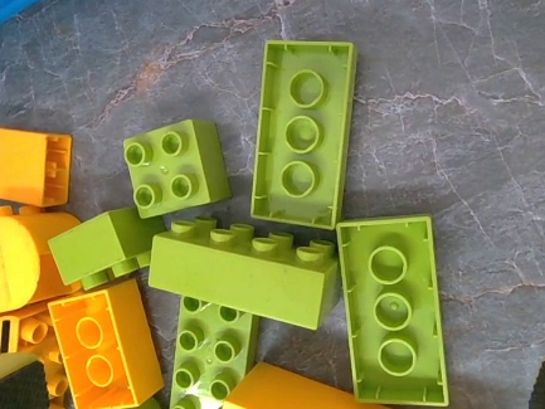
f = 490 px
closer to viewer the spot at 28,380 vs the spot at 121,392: The spot at 28,380
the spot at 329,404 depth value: 18cm
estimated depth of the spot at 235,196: 20cm
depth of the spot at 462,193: 17cm
